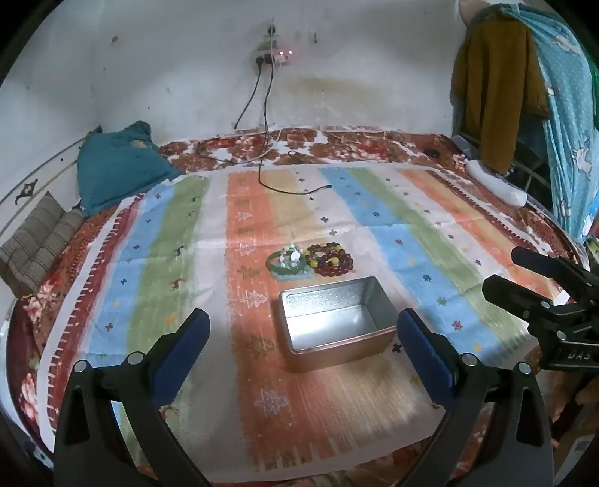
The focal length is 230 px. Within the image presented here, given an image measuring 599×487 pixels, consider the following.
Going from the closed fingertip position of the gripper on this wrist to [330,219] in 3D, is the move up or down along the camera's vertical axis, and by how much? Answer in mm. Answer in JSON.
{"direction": "up", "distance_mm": 101}

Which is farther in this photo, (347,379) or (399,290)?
(399,290)

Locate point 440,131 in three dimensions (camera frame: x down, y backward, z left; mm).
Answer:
(-748, -1158, -884)

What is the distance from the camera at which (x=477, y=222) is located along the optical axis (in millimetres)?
599

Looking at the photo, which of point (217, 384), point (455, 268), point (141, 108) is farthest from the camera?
point (141, 108)

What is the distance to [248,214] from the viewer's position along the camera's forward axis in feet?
1.819

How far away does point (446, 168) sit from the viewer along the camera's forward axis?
97.3cm

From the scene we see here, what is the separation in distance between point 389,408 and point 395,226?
1.373 ft

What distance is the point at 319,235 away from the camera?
49.8cm

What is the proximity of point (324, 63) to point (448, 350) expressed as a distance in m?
1.200

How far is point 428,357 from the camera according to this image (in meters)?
0.073

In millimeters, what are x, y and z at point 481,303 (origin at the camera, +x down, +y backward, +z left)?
(113, -350, -358)

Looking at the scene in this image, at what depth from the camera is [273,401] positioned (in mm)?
231

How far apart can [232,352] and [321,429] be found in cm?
15.5

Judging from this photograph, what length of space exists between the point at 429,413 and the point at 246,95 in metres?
1.227

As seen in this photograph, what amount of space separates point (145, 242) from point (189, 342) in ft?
1.615

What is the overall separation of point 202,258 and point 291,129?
846 mm

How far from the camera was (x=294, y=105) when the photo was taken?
967 millimetres

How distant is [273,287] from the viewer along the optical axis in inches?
15.04

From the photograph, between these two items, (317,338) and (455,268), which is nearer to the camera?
(317,338)

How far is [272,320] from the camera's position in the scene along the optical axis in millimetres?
328

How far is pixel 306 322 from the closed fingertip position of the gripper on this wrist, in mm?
213

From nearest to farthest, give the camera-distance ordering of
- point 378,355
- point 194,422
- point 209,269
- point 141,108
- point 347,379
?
point 194,422 → point 347,379 → point 378,355 → point 209,269 → point 141,108

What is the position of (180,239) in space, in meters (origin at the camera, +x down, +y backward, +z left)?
(-0.018, -0.463, 0.274)

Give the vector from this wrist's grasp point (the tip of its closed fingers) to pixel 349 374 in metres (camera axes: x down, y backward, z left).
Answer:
(0.133, -0.136, -0.062)

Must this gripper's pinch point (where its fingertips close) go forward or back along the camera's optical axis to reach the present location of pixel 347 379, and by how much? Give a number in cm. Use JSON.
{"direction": "forward", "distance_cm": 13.0}

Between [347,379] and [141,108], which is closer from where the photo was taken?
[347,379]
